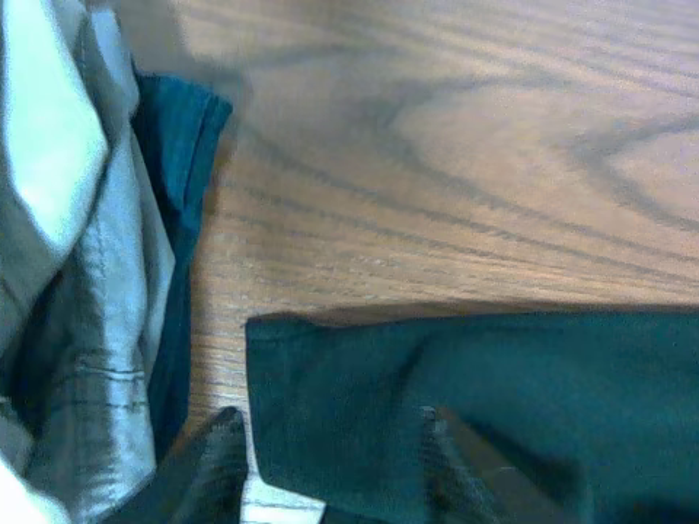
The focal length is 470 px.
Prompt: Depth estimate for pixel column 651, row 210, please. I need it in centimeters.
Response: 24.8 centimeters.

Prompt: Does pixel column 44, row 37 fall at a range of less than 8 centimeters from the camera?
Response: No.

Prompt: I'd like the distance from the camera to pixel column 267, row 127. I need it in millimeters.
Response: 226 millimeters.

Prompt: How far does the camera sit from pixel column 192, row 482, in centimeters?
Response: 6.2 centimeters.

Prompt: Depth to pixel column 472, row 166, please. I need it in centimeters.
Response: 23.7 centimeters.

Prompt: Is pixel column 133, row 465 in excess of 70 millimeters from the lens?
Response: Yes.

